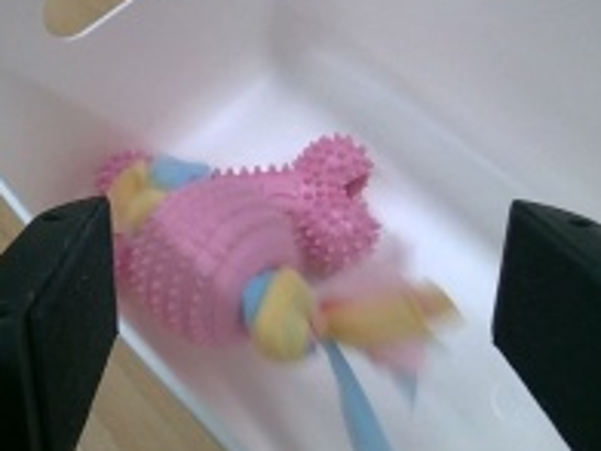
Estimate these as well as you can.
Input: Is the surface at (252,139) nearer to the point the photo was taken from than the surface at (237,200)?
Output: no
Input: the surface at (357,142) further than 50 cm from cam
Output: no
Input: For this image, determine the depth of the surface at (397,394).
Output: 25.9 cm
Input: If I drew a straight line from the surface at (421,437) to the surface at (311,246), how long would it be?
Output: 8.2 cm
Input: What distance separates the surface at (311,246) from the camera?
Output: 26.4 cm
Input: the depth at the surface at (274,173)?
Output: 27.3 cm
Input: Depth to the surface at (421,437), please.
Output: 25.3 cm
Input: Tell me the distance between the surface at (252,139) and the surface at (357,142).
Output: 4.8 cm
